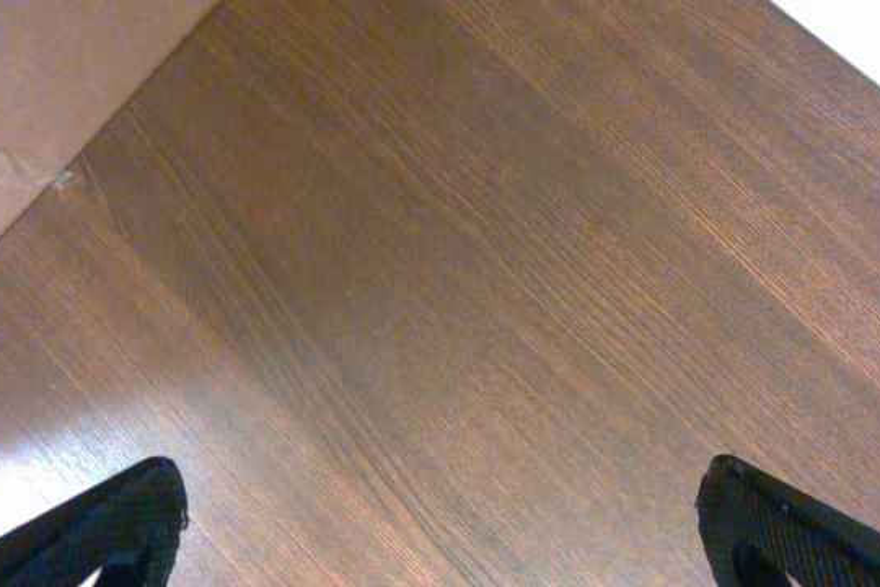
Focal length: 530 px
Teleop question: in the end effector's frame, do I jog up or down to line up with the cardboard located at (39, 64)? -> Move up.
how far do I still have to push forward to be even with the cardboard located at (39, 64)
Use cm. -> 29 cm in the pointing direction.
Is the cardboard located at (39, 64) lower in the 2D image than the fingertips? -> No.
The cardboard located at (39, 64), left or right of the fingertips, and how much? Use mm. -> Something like 259 mm left.
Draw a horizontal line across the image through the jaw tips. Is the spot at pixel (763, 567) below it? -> Yes.
